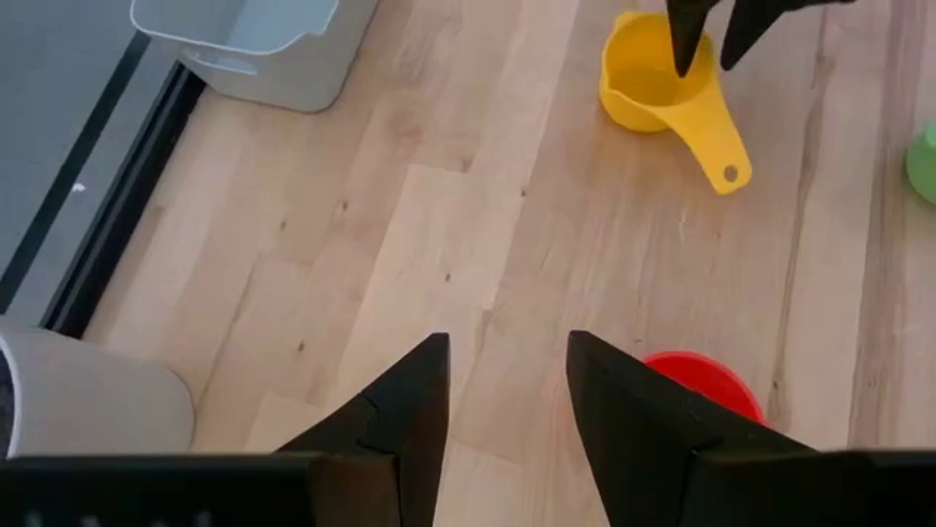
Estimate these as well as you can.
**Question:** Give the two-axis move, ignoring depth, that centers the gripper on the yellow measuring cup at (683, 111). (in m)
**Answer:** Right: 0.127 m, up: 0.046 m

**Question:** What translation, sideways and vertical only, points the jaws at the red cup at (688, 366)? (in m)
**Answer:** Right: 0.123 m, down: 0.102 m

**Question:** Depth to the yellow measuring cup at (683, 111), please. (in m)
**Answer:** About 0.307 m

**Question:** How far ahead, along the approach direction, is the red cup at (688, 366) from the gripper fingers? (in m)
**Answer:** About 0.158 m

